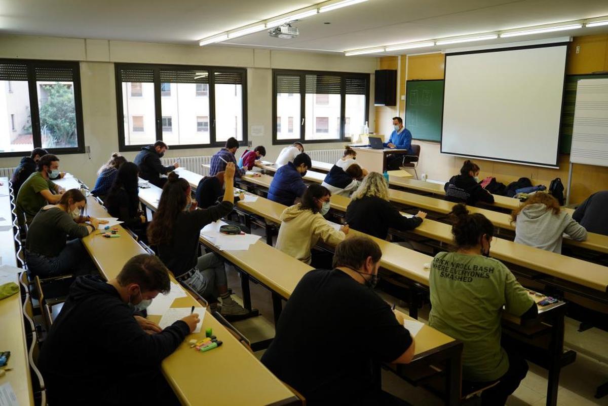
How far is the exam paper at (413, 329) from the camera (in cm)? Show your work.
Edges: (403, 324), (424, 324)
Real span ≈ 11.3 cm
Span in the image = 424 - 403 = 21 px
Focal length ≈ 490 px
Depth = focal length × real span / span in the image = 490 × 11.3 / 21 = 263.7 cm
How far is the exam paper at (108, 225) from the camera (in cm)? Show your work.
Edges: (98, 224), (122, 222)
Real span ≈ 24.6 cm
Span in the image = √((122 - 98)² + (224 - 222)²) = 24 px
Depth = focal length × real span / span in the image = 490 × 24.6 / 24 = 502.2 cm
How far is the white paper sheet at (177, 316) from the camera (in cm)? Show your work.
Edges: (162, 315), (203, 320)
Real span ≈ 23.7 cm
Span in the image = √((203 - 162)² + (320 - 315)²) = 41 px
Depth = focal length × real span / span in the image = 490 × 23.7 / 41 = 283.2 cm
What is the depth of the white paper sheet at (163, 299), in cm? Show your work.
Edges: (147, 313), (181, 287)
Real span ≈ 26.2 cm
Span in the image = √((181 - 147)² + (313 - 287)²) = 43 px
Depth = focal length × real span / span in the image = 490 × 26.2 / 43 = 298.6 cm
